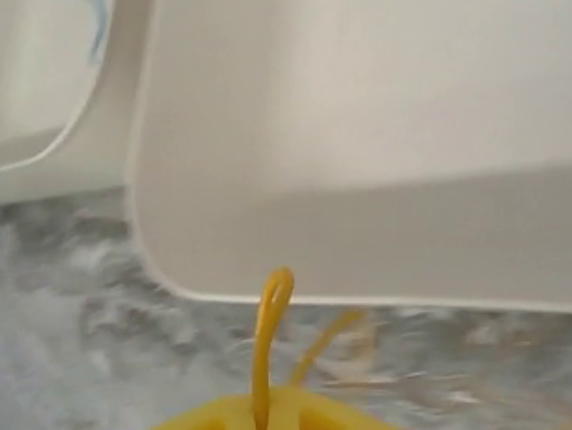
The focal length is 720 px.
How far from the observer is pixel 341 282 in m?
0.21

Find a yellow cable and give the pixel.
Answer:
(271, 315)

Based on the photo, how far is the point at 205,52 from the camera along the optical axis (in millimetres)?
296

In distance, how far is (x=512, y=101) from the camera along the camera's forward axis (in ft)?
0.83

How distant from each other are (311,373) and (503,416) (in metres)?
0.08

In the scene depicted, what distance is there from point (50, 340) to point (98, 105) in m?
0.18

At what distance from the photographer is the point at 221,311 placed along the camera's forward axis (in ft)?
1.10

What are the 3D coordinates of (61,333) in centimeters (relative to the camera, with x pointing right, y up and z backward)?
(-13.2, -6.9, -42.2)

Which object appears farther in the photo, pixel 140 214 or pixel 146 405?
pixel 146 405

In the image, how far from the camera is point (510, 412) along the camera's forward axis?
23.7 cm

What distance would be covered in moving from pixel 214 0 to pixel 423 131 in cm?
10.5

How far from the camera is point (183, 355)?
0.35 m

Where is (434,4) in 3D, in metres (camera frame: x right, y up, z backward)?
(0.059, 0.084, -0.283)

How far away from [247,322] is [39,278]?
192 mm

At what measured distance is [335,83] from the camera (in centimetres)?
31.1

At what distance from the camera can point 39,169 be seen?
1.146 ft

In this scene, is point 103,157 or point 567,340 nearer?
point 567,340

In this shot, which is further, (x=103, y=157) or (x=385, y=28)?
(x=103, y=157)
